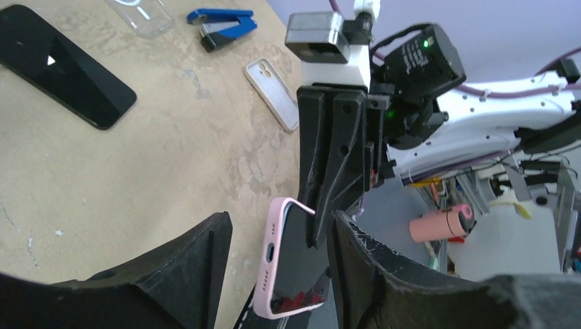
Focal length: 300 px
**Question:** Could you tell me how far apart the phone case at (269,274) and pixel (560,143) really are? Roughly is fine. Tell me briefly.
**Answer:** Roughly 18 inches.

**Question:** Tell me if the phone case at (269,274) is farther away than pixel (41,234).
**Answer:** No.

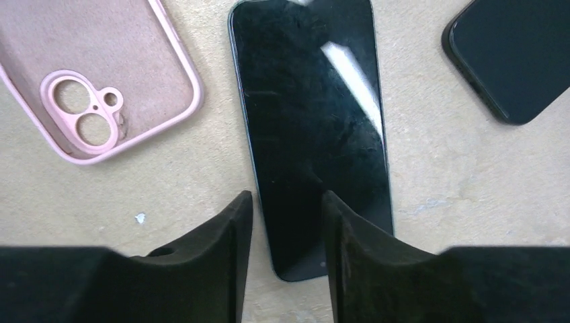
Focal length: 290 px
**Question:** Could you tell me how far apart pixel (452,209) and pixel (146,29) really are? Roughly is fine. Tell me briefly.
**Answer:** Roughly 8 inches.

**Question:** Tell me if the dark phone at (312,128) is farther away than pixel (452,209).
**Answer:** No.

